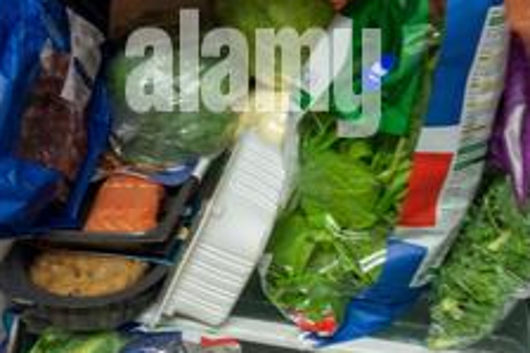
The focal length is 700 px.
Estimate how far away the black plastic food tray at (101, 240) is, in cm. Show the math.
Edge pixels: (35, 244), (200, 182)
Real span ≈ 21.6 cm
Apparent span = √((200 − 35)² + (244 − 182)²) = 176 px
Distance = focal length × real span ÷ apparent span = 700 × 21.6 ÷ 176 = 85.9 cm
